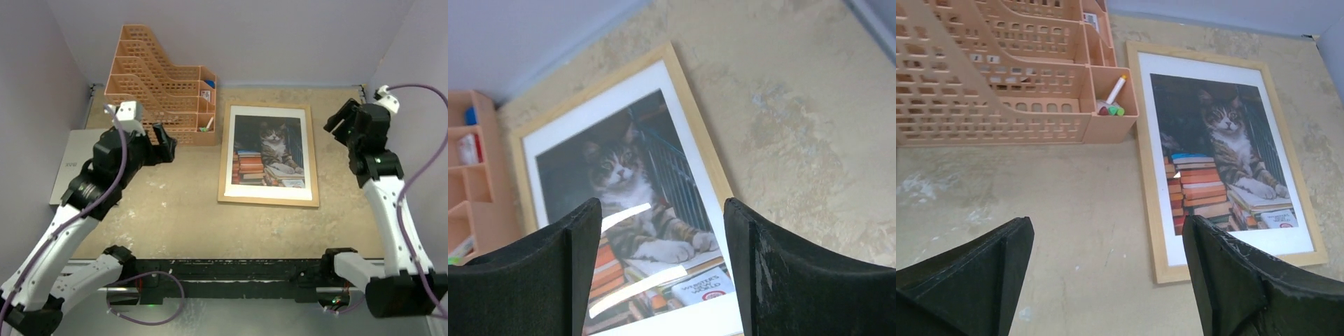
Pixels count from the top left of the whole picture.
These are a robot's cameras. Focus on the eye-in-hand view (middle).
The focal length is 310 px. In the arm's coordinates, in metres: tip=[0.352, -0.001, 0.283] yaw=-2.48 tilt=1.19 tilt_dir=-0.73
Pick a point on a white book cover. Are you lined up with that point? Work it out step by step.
White book cover: at (704, 283)
Going straight down, the gripper lands at: (748, 234)
Offset right in the image ≈ -0.061 m
Offset up in the image ≈ -0.062 m
Image right, in the arm's axes = (cos(yaw), sin(yaw)) = (cos(-2.48), sin(-2.48)) = (-0.789, -0.614)
Image up, in the arm's axes = (-sin(yaw), cos(yaw)) = (0.614, -0.789)
Move = offset right × image right + offset up × image up = -0.061 × (-0.789, -0.614) + (-0.062) × (0.614, -0.789) = (0.010, 0.086) m
New position = tip + move = (0.352, -0.001) + (0.010, 0.086) = (0.362, 0.085) m
Length of the move = √(0.010² + 0.086²) = 0.087 m
Lined up (within 0.02 m)? 0.087 ≥ 0.02, so no
